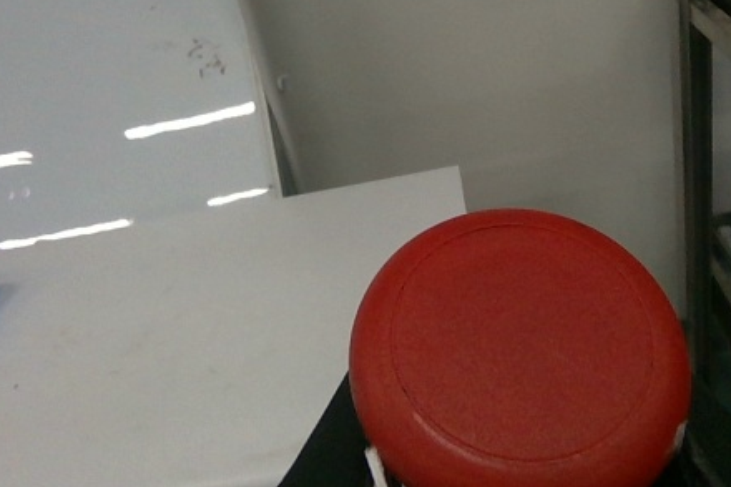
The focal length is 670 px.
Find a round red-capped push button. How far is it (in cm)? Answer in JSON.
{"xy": [520, 359], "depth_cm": 6.8}
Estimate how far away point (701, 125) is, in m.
1.091
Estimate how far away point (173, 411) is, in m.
0.575
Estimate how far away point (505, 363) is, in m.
0.068
